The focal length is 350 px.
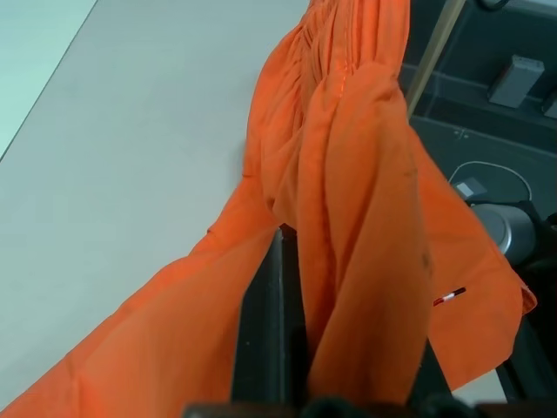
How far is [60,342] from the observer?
8.44 inches

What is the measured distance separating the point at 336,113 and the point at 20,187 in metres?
0.30

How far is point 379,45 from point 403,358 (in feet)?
0.28

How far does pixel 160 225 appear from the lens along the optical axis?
10.55 inches

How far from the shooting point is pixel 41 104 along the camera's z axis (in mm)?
339

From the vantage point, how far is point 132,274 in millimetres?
243

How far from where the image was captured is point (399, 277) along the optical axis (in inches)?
2.94

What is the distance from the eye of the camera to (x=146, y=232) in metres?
0.26

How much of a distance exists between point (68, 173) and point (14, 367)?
154 mm

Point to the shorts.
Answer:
[349, 174]

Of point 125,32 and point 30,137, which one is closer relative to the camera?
point 30,137

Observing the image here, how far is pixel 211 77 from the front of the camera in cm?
38.0

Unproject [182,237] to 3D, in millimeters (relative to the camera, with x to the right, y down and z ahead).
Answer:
(-71, 22, 263)

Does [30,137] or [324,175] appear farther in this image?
[30,137]

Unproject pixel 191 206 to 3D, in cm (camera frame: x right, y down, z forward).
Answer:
(-6.9, -0.1, 28.0)

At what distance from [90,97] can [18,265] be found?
187mm

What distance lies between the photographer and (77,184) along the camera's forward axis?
286 mm

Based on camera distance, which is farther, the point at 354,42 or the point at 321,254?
the point at 354,42
